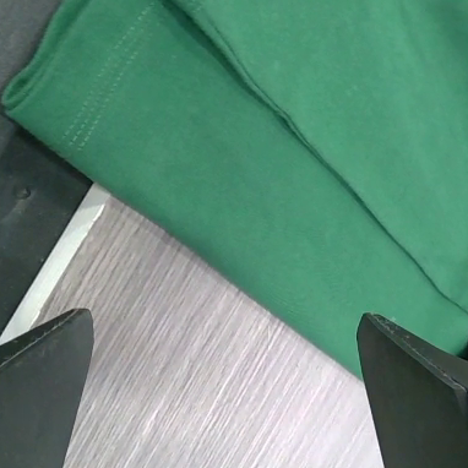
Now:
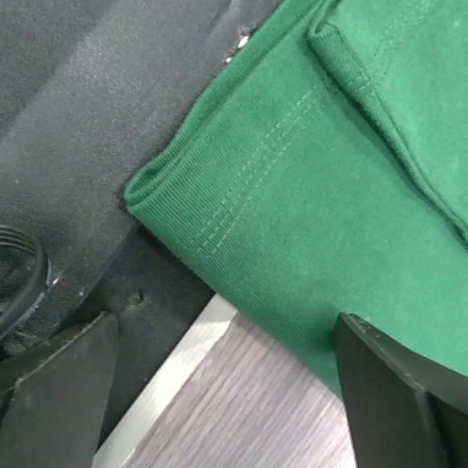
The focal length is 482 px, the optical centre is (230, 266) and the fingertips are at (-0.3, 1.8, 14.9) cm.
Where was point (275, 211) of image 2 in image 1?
[130, 110]
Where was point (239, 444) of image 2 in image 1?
[125, 302]
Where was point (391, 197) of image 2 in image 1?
[226, 95]
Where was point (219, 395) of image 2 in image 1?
[104, 264]
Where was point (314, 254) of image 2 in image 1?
[167, 144]
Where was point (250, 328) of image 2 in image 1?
[122, 208]
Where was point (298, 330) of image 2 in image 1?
[162, 206]
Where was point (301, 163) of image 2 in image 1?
[148, 69]
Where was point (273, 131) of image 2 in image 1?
[121, 43]
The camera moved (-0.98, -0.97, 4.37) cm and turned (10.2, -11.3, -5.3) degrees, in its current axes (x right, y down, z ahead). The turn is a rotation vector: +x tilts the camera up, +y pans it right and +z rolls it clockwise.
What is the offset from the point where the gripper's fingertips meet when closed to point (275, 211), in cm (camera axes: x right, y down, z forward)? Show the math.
In image 1: (130, 110)
Lens distortion: small
Corrected for the turn = (130, 110) rotated by (-10.2, 11.3, 5.3) degrees = (239, 199)
Shift in x = 239 − 275 = -36 px
Pixels from centre = 239 − 230 = 9 px
Depth = (focal length × move right − pixels from centre × move ahead) ÷ shift = (482 × (-0.98) − 9 × 4.37) ÷ (-36) = (-472.36 − 39.33) ÷ (-36) = -511.69 ÷ (-36) = 14.2 cm
Right of the camera = (x − centre x) × depth ÷ focal length = (275 − 230) × 14.2 ÷ 482 = 1.3 cm
Down from the camera = (y − centre y) × depth ÷ focal length = (211 − 266) × 14.2 ÷ 482 = -1.6 cm
From the fingertips = (right, down, depth) − fingertips = (1.3, -1.6, 14.2) − (-0.3, 1.8, 14.9) = (1.6, -3.4, -0.7) cm
Between the fingers? no
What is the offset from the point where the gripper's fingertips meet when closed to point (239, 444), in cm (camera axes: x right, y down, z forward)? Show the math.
In image 1: (125, 302)
Lens distortion: small
Corrected for the turn = (125, 302) rotated by (-10.2, 11.3, 5.3) degrees = (213, 383)
Shift in y = 383 − 444 = -61 px
Pixels from centre = 383 − 266 = 117 px
Depth = (focal length × move down − pixels from centre × move ahead) ÷ shift = (482 × (-0.97) − 117 × 4.37) ÷ (-61) = (-467.54 − 511.29) ÷ (-61) = -978.83 ÷ (-61) = 16.0 cm
Right of the camera = (x − centre x) × depth ÷ focal length = (239 − 230) × 16.0 ÷ 482 = 0.3 cm
Down from the camera = (y − centre y) × depth ÷ focal length = (444 − 266) × 16.0 ÷ 482 = 5.9 cm
From the fingertips = (right, down, depth) − fingertips = (0.3, 5.9, 16.0) − (-0.3, 1.8, 14.9) = (0.6, 4.1, 1.1) cm
Between the fingers? no
